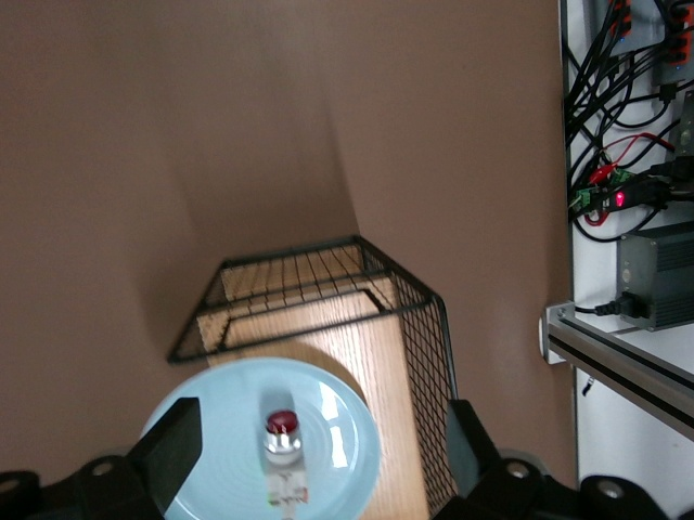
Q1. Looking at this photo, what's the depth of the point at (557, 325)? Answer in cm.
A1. 52.6

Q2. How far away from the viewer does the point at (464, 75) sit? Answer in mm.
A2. 463

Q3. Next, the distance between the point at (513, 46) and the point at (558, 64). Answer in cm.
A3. 6.1

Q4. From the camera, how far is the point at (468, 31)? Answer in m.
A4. 0.455

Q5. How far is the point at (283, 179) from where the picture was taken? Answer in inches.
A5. 17.9

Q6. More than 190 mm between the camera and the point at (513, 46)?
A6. Yes

